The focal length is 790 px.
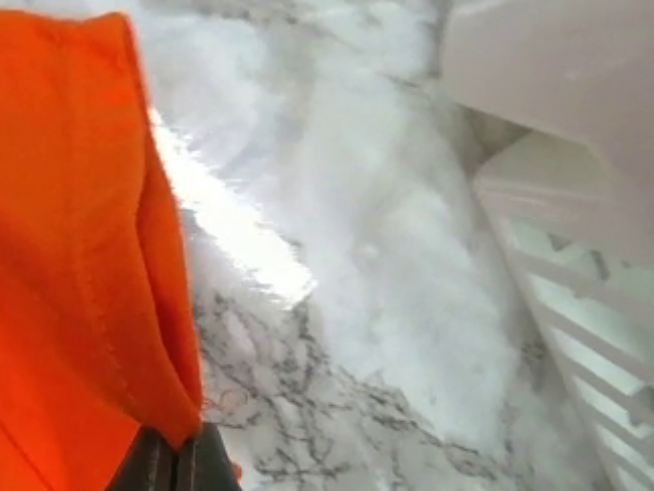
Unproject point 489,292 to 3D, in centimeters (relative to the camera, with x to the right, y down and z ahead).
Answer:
(6.1, 1.9, 31.3)

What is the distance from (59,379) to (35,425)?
0.85 inches

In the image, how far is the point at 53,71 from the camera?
235 mm

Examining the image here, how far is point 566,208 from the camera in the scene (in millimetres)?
225

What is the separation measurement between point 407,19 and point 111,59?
0.10 meters

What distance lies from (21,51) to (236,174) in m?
0.08

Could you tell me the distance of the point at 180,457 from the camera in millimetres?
120

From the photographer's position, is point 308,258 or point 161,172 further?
point 308,258

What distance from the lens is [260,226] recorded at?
0.915 ft

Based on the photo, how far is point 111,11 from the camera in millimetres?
251

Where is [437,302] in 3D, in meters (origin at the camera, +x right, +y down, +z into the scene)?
(0.041, 0.022, 0.306)

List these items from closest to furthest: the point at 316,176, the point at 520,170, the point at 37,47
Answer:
the point at 37,47, the point at 520,170, the point at 316,176

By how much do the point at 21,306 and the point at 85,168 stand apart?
0.05 metres

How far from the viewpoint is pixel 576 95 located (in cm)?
19.2

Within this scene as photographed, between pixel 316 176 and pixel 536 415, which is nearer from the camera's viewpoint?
pixel 316 176

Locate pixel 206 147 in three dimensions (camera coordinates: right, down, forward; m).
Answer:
(-0.041, -0.033, 0.268)

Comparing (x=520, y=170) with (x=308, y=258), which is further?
(x=308, y=258)

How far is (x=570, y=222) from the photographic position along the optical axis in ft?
0.74

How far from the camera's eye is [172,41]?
0.850ft

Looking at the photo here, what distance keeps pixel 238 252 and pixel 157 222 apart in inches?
1.67

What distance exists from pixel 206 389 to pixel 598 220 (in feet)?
0.48

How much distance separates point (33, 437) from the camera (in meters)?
0.25

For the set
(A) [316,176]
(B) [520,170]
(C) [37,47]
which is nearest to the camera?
(C) [37,47]
